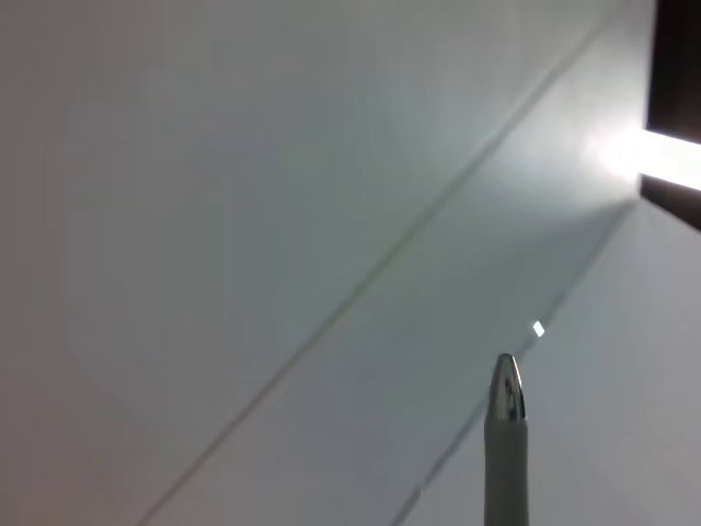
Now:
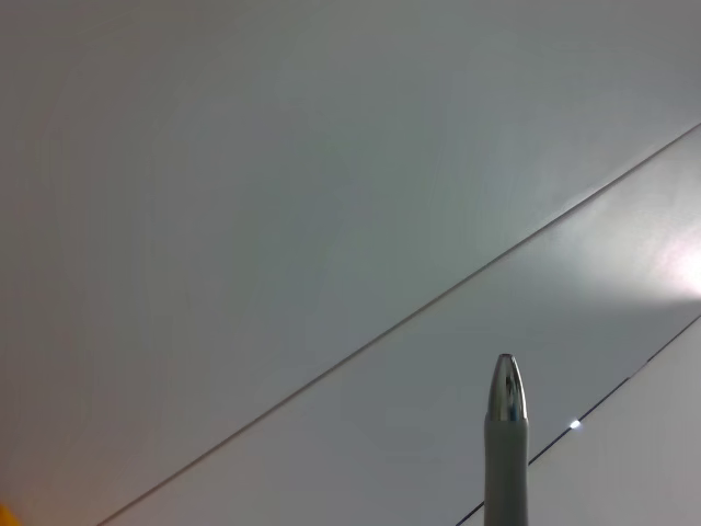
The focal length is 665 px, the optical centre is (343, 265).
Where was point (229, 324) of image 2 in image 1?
[163, 358]
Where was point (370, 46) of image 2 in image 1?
[248, 50]
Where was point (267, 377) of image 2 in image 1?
[214, 394]
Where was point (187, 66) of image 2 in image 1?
[54, 120]
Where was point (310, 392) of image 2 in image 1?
[261, 394]
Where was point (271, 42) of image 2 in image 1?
[140, 72]
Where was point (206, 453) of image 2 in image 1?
[168, 480]
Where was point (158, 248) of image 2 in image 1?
[68, 308]
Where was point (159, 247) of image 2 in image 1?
[69, 306]
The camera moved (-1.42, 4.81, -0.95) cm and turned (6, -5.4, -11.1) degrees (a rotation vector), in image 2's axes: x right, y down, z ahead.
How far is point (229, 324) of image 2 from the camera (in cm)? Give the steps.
In image 1: (163, 358)
Lens distortion: small
With the camera's turn undone = (163, 358) rotated by (-6, 5.4, 11.1) degrees = (205, 396)
Disparity in y = 396 - 324 = 72 px
Pixels from centre = 396 - 265 = 131 px
Depth = (focal length * move down - pixels from centre * move ahead) / disparity = (665 * 4.81 - 131 * (-0.95)) / 72 = (3198.65 - (-124.45)) / 72 = 3323.1 / 72 = 46.2 cm
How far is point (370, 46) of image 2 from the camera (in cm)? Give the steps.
In image 1: (248, 50)
Lens distortion: small
With the camera's turn undone = (248, 50) rotated by (-6, 5.4, 11.1) degrees = (348, 118)
Disparity in y = 118 - 46 = 72 px
Pixels from centre = 118 - 265 = -147 px
Depth = (focal length * move down - pixels from centre * move ahead) / disparity = (665 * 4.81 - (-147) * (-0.95)) / 72 = (3198.65 - 139.65) / 72 = 3059 / 72 = 42.5 cm
